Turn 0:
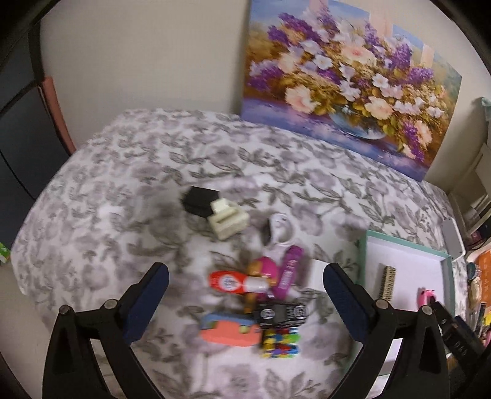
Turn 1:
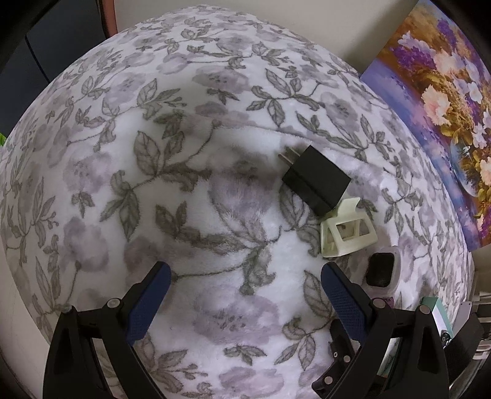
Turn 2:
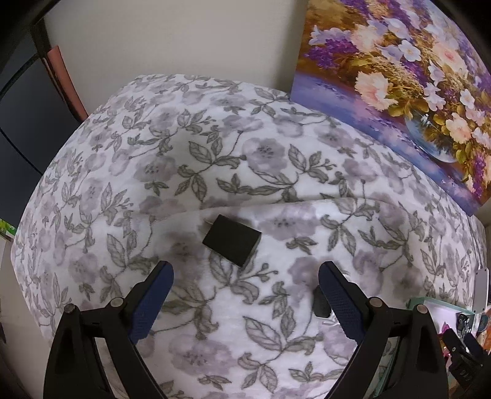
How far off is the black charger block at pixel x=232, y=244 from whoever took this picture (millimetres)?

~189 mm.

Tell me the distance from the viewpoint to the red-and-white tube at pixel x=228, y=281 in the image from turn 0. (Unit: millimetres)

~216 mm.

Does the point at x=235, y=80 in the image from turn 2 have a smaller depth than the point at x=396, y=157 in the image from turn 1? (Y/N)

N.

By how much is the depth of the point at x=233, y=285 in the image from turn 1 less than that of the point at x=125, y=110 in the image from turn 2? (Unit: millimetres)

191 mm.

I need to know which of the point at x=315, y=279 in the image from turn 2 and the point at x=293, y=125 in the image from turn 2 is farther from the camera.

The point at x=293, y=125 in the image from turn 2.

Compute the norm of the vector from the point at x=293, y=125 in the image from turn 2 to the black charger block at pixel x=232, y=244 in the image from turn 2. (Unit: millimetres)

~235 mm.

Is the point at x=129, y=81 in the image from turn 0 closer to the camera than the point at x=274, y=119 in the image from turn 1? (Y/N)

N.

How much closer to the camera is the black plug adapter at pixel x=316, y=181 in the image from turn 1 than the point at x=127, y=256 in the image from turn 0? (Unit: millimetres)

101 mm.

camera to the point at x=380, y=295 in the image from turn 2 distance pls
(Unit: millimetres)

~183 mm.

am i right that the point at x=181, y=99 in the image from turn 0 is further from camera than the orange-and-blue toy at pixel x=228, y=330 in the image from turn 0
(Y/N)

Y.

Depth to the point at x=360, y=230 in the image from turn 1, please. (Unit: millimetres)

~153 mm.

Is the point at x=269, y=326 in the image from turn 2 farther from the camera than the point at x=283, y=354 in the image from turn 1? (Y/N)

Y.

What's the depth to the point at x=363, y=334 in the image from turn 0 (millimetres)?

~57 mm.

